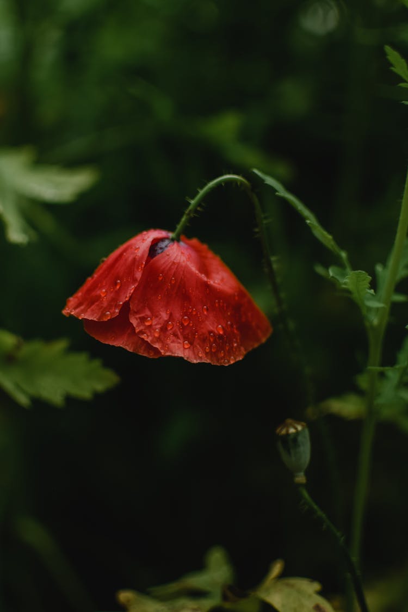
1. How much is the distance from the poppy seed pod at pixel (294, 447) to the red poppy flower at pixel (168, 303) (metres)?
0.051 metres
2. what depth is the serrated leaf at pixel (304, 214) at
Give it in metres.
0.246 metres
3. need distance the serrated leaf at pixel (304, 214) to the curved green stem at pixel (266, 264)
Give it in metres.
0.019 metres
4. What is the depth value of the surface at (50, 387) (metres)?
0.285 metres
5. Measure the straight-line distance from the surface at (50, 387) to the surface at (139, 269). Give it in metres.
0.064 metres
